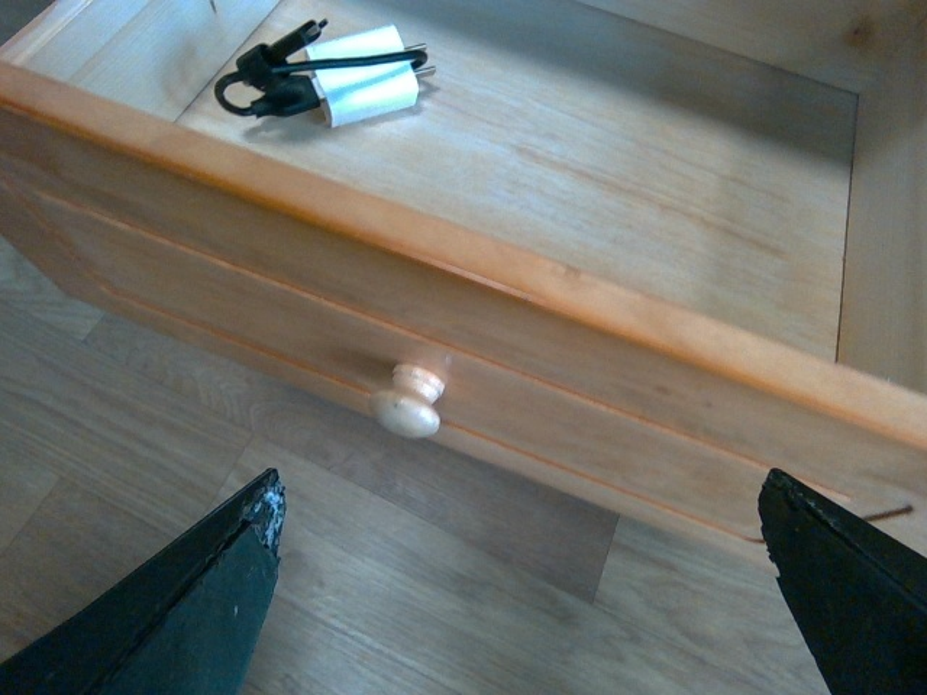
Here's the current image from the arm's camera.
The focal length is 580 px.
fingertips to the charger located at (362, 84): 5.7 centimetres left, then 4.4 centimetres up, then 22.3 centimetres forward
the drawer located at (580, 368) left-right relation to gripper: Right
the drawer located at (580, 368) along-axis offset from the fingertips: 5.4 centimetres
